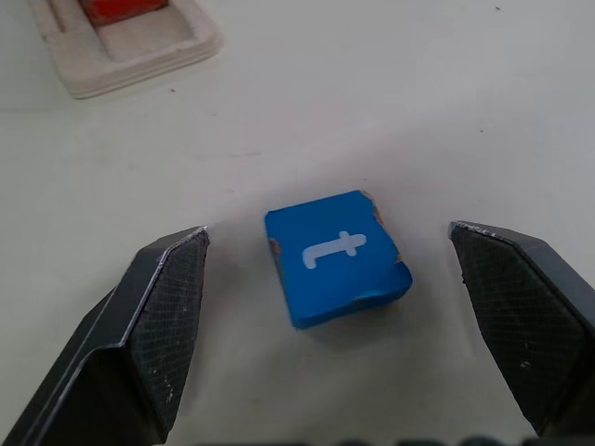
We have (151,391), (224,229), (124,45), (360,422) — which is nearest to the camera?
(151,391)

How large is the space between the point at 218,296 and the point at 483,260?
6.7 cm

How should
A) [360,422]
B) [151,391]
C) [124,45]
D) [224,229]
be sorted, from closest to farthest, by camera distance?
[151,391] < [360,422] < [224,229] < [124,45]

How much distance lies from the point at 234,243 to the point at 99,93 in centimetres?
8.2

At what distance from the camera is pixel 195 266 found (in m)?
0.090

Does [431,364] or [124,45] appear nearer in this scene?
[431,364]

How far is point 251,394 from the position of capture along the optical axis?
8.6 cm

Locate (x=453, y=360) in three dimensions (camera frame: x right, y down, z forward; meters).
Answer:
(0.039, 0.034, 0.090)

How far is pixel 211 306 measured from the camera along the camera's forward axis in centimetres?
9.7

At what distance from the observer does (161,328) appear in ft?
0.222

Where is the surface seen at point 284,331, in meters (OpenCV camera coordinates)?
(-0.002, 0.028, 0.094)

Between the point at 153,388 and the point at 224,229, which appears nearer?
the point at 153,388

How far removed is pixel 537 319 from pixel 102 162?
0.410 feet

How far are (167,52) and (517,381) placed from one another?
154 mm

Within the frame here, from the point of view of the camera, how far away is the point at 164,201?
113 millimetres

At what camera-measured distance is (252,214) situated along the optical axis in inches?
4.39

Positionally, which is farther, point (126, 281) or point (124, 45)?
point (124, 45)

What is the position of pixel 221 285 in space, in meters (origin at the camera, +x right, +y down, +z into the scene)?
(-0.019, 0.017, 0.100)

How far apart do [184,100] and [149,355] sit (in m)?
0.100

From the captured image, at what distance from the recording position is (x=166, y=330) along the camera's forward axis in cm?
7.0

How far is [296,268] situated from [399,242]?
0.034m

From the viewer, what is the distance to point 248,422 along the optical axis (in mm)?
83

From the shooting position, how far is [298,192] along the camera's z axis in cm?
11.6
